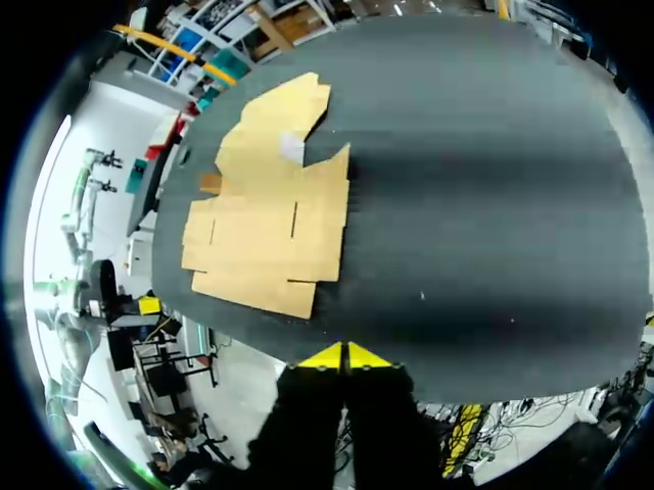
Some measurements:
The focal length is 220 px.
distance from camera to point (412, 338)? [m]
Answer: approximately 0.173 m
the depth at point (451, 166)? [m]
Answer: approximately 0.170 m
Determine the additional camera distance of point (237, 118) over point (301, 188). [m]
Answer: approximately 0.121 m
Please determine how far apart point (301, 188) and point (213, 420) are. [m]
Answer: approximately 2.869 m
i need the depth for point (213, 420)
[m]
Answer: approximately 1.681 m
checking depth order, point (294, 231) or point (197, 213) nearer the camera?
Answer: point (294, 231)
